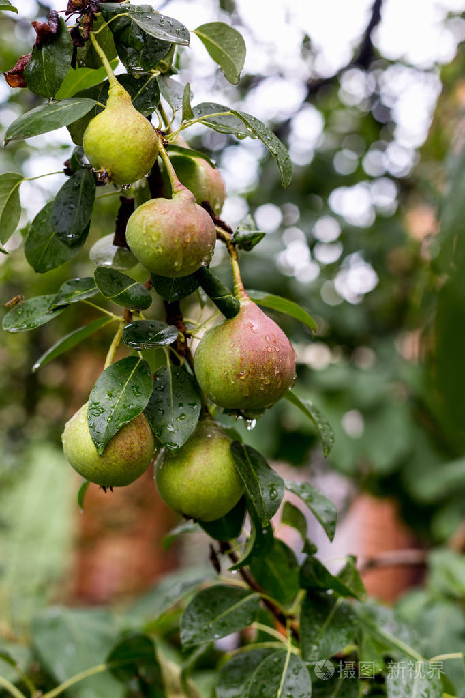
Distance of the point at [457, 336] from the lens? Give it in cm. 30.5
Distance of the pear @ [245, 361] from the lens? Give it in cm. 47.3
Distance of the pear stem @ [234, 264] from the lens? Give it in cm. 51.7
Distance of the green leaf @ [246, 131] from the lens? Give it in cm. 51.0
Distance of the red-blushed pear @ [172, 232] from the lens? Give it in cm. 45.6
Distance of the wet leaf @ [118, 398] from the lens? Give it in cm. 47.5
